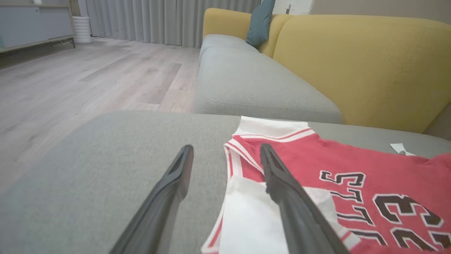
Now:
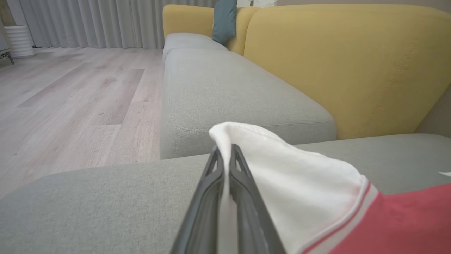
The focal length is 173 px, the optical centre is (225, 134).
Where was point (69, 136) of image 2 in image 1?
[119, 107]
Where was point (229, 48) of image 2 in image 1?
[261, 50]
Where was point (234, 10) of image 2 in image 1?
[269, 16]
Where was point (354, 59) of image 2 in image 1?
[365, 63]
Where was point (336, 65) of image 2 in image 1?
[350, 67]
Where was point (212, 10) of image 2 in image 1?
[249, 15]
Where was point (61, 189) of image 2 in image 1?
[136, 113]
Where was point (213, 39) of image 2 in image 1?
[247, 42]
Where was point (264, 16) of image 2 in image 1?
[295, 23]
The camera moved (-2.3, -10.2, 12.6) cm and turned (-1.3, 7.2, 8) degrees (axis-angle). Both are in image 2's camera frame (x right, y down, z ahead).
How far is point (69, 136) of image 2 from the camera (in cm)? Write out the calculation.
Same point in image 1: (119, 107)
Lens distortion: too large to triangulate
Depth ≈ 87.5 cm
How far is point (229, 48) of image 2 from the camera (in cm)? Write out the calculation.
Same point in image 1: (261, 50)
Lens distortion: small
With the camera's turn undone = (261, 50) rotated by (1.3, -7.2, -8) degrees = (227, 44)
Disparity in y = 44 - 48 = -4 px, too small to triangulate
Depth ≈ 162.6 cm
